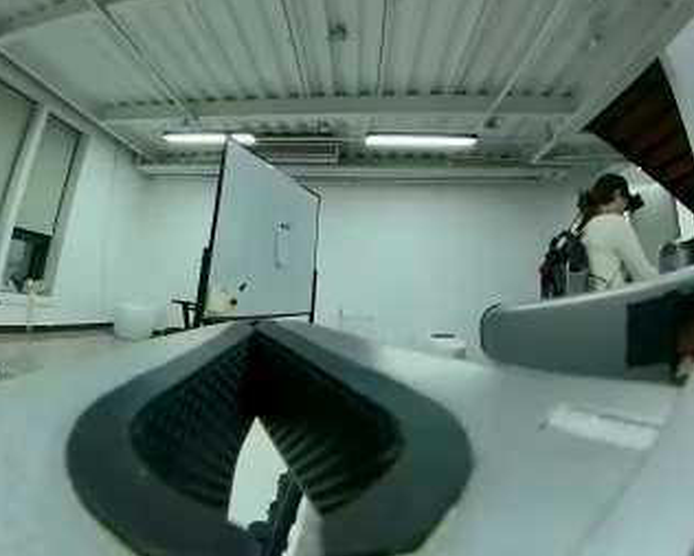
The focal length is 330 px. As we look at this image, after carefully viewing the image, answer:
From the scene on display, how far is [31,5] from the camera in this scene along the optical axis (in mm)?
1192

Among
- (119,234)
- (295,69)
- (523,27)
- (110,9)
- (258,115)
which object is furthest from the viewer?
(119,234)

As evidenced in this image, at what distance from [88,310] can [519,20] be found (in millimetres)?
5456

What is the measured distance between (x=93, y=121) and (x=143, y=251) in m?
2.04

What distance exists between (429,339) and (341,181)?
7.542ft

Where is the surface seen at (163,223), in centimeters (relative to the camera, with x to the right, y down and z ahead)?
(-265.5, -69.3, 436.0)

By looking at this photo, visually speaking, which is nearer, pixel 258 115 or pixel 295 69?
pixel 295 69

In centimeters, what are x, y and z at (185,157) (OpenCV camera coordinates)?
(-239.1, -174.0, 434.5)

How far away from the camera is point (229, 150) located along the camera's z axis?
1.45 meters

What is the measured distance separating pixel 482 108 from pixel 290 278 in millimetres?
2495

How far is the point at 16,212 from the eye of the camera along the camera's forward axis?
2.28 metres

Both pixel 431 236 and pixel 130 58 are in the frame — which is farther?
pixel 431 236

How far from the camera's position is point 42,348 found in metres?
2.51

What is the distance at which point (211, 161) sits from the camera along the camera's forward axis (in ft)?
13.84

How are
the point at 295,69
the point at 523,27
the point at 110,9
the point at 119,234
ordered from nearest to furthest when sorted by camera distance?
the point at 110,9 < the point at 523,27 < the point at 295,69 < the point at 119,234

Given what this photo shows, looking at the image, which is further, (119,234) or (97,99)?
(119,234)

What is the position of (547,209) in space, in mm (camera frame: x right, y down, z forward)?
(2853, -778, 4592)

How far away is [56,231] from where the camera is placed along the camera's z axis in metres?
2.99

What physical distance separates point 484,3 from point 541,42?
2.462 feet

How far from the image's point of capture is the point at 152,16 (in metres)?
1.64

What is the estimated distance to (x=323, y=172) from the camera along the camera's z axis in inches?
165.34

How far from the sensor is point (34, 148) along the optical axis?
7.504 feet

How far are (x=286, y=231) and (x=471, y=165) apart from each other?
3.23 metres
